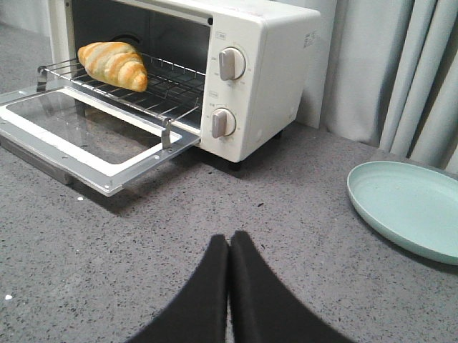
Q: Would turning the camera left reduce the error in centring the pale teal plate near <408, 201>?
A: no
Q: Which side should I shove the pale teal plate near <408, 201> from, left or right, so it slides out of the frame across the closer side edge?
A: left
